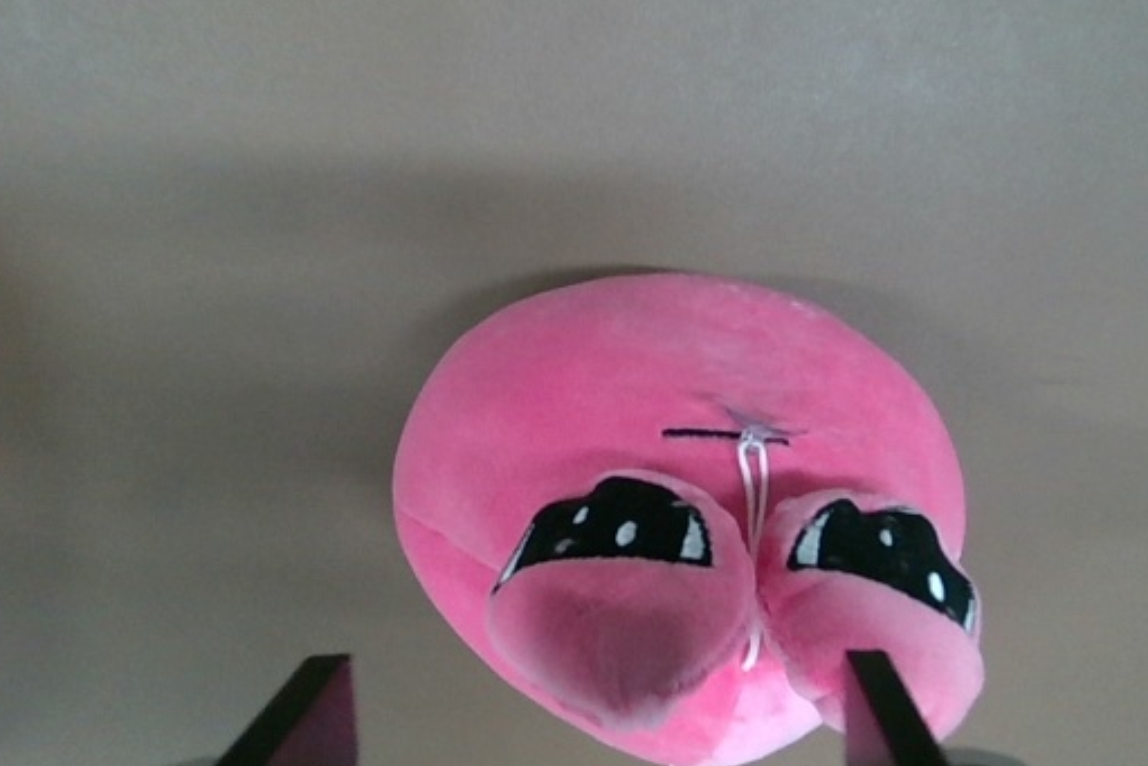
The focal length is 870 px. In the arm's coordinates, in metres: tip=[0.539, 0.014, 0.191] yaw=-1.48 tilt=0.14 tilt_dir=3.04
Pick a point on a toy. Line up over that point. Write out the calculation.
Toy: at (675, 493)
Where the gripper would land: (607, 612)
Gap right in the picture ≈ 0.014 m
Gap up in the picture ≈ 0.013 m
Picture right, in the arm's axes = (cos(yaw), sin(yaw)) = (cos(-1.48), sin(-1.48)) = (0.091, -0.996)
Picture up, in the arm's axes = (-sin(yaw), cos(yaw)) = (0.996, 0.091)
Move = gap right × picture right + gap up × picture up = 0.014 × (0.091, -0.996) + 0.013 × (0.996, 0.091) = (0.014, -0.013) m
Goal = tip + move = (0.539, 0.014) + (0.014, -0.013) = (0.553, 0.001) m
Length of the move = √(0.014² + (-0.013)²) = 0.019 m
Lined up before moving (within 0.02 m)? 0.019 < 0.02, so yes
